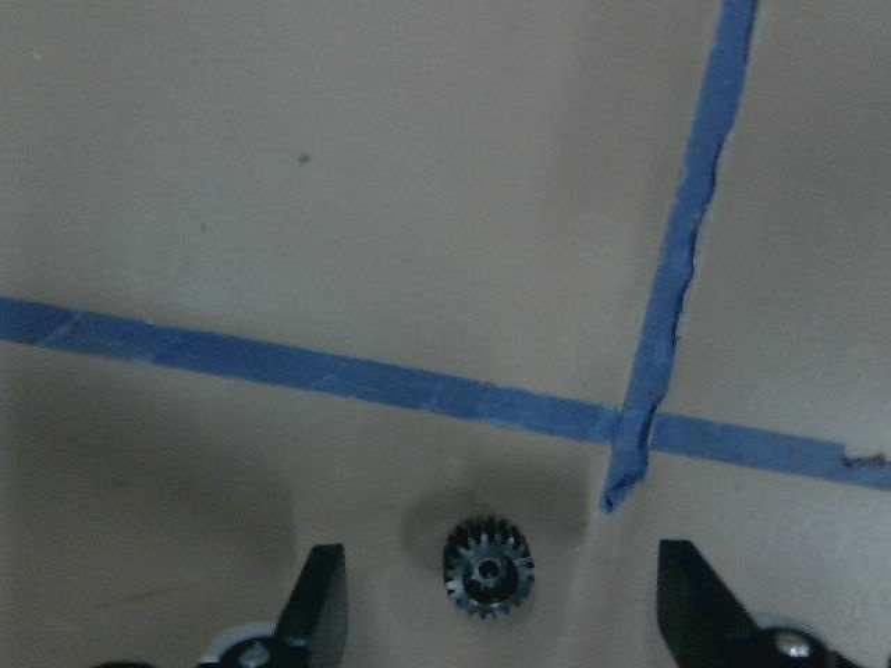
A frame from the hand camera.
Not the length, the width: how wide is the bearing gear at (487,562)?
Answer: approx. 0.022 m
